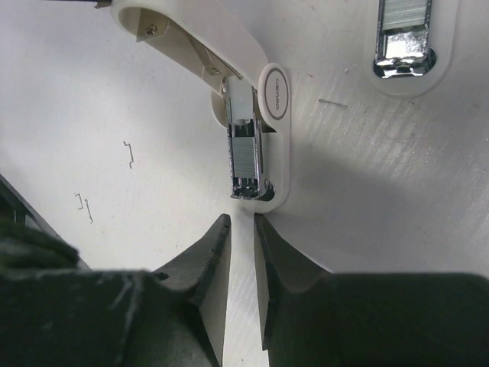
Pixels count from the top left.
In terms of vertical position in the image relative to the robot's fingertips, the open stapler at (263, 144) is further up.
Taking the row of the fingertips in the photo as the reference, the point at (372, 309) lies below it.
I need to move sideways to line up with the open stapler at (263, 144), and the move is 9 millimetres right.
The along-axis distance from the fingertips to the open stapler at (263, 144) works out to 15 millimetres.
